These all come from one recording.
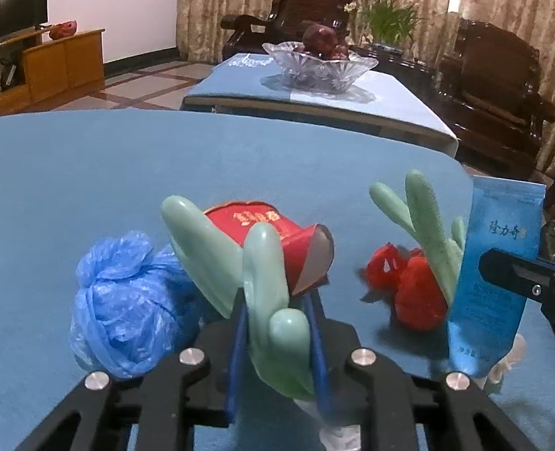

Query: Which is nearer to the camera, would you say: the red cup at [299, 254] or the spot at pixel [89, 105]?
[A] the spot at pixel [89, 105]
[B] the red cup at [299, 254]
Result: [B]
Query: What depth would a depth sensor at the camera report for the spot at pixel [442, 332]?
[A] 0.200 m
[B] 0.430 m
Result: [A]
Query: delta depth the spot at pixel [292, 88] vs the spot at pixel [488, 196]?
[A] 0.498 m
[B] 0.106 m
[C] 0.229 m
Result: [A]
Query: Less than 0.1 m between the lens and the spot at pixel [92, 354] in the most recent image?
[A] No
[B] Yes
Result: [A]
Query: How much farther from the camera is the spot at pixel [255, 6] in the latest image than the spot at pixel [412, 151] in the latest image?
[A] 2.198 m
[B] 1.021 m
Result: [A]
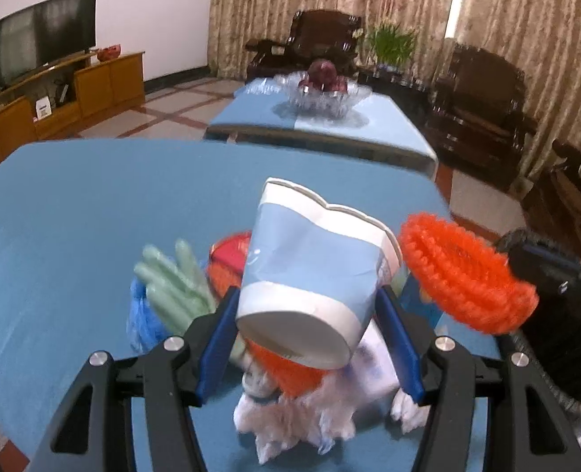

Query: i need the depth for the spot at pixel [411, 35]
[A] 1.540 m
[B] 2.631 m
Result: [A]
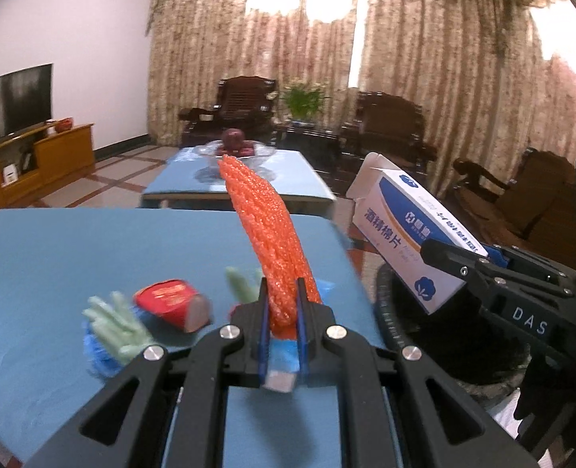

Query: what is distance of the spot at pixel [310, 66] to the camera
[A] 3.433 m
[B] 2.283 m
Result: [B]
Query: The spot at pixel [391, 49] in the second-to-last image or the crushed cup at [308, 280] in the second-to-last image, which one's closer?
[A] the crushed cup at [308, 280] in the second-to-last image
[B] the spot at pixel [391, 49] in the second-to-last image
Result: [A]
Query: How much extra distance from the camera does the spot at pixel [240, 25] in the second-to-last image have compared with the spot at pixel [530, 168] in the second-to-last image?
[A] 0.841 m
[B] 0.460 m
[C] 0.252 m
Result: [A]
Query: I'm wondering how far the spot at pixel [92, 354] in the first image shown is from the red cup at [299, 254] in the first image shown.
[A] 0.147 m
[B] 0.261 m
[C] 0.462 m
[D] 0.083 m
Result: [A]
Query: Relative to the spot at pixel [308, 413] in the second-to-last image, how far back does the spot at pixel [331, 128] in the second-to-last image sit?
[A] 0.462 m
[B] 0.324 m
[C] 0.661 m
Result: [A]
